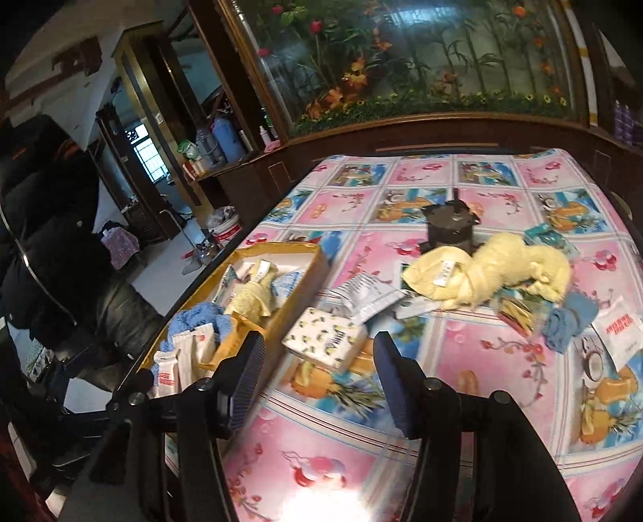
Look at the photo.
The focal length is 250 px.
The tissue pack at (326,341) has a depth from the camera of 0.23 m.
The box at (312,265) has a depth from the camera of 0.30 m.
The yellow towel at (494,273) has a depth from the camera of 0.20 m.
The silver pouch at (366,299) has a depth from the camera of 0.25 m.
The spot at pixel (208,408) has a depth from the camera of 0.07 m.
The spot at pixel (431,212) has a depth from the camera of 0.27 m.
